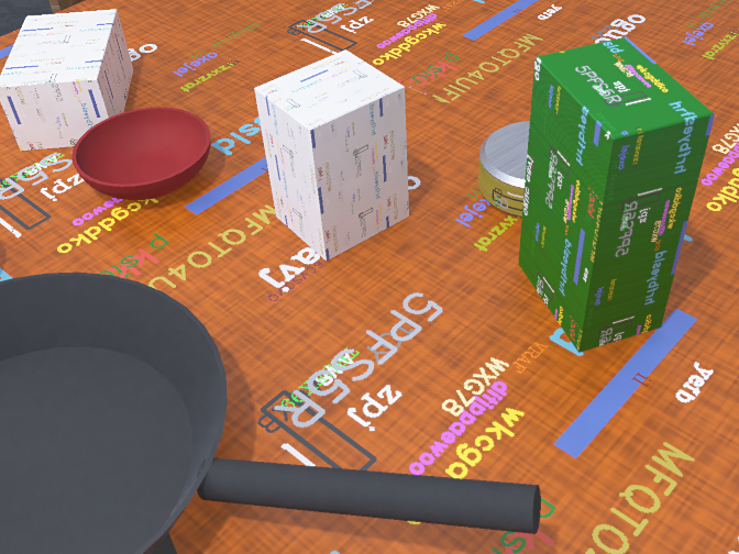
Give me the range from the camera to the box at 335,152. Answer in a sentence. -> I'd say 56.9cm.
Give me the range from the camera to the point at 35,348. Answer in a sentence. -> I'd say 56.9cm.
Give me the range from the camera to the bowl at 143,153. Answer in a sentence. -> I'd say 72.4cm.
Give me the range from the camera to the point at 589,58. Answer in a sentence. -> I'd say 49.1cm.
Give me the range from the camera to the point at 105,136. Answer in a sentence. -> I'd say 71.4cm.
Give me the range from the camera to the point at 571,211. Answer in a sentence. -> I'd say 50.3cm.
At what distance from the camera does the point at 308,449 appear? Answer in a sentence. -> It's 50.7cm away.
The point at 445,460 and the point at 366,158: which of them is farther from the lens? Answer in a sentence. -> It would be the point at 366,158.
